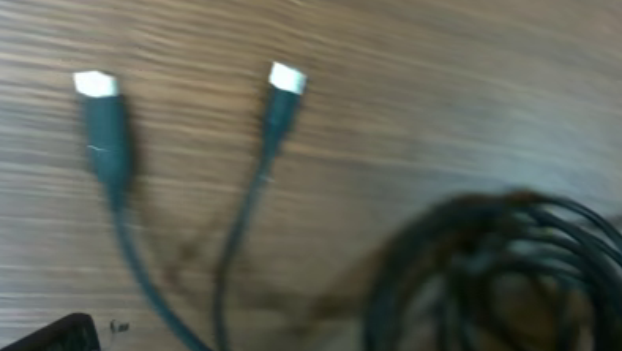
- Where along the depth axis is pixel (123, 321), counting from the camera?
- The depth is 6.9 inches.
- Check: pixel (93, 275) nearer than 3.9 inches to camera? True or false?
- False
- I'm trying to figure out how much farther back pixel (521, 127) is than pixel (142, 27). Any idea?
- About 1.7 inches.
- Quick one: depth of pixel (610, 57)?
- Its depth is about 8.3 inches.
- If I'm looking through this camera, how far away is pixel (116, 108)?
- 6.3 inches.
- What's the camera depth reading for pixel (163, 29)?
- 6.4 inches or so.
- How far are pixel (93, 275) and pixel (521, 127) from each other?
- I get 6.6 inches.
